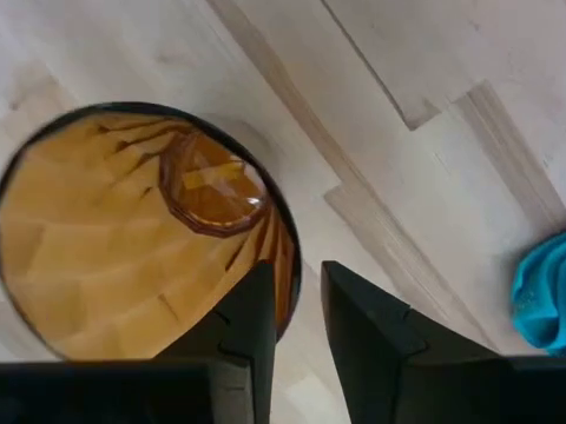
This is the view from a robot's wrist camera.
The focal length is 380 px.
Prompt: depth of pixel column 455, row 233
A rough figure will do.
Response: About 218 millimeters

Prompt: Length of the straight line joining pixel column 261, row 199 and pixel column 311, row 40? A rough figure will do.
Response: About 85 millimeters

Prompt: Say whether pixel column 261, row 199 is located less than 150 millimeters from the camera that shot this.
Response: No

